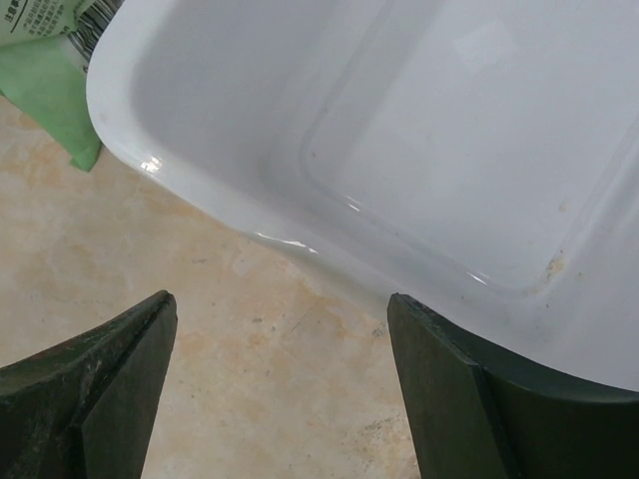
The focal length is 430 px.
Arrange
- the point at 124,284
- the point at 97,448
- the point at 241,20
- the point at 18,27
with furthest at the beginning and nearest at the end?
the point at 124,284
the point at 18,27
the point at 241,20
the point at 97,448

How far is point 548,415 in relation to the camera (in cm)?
6.2

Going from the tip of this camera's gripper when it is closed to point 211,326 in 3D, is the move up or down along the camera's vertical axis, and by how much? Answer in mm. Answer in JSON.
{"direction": "down", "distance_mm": 42}

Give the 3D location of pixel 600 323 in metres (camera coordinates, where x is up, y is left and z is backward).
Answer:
(-0.056, -0.188, -0.296)

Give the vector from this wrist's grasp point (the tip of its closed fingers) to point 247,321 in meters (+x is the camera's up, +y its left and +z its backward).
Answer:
(-0.038, 0.041, -0.163)

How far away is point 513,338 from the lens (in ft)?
0.982

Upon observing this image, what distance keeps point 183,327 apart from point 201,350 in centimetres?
2.2

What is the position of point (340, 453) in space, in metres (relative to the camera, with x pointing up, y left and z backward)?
(-0.148, -0.014, -0.296)

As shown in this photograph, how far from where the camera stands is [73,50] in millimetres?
283

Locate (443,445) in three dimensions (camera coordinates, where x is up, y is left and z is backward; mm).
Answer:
(-48, -29, -101)

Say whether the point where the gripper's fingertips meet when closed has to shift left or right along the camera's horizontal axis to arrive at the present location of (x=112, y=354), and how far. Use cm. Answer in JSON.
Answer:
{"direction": "left", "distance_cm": 3.4}

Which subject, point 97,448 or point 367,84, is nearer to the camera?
point 97,448

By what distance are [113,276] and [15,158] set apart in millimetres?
133

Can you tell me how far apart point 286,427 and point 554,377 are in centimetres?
25.3

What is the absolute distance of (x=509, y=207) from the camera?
0.309 meters

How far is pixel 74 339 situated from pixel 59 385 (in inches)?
1.02

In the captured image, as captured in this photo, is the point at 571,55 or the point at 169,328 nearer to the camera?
the point at 169,328

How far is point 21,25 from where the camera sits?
254mm

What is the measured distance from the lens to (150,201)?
32.7cm

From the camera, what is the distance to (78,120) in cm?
30.7

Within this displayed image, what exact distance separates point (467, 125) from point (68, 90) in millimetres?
285

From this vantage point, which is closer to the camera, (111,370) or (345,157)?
(111,370)

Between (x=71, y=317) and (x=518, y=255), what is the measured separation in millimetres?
331

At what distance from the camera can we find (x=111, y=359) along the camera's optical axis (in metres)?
0.093

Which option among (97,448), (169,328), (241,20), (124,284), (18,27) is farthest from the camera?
(124,284)

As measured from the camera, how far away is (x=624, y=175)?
1.010ft

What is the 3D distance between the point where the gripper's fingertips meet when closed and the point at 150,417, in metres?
0.055
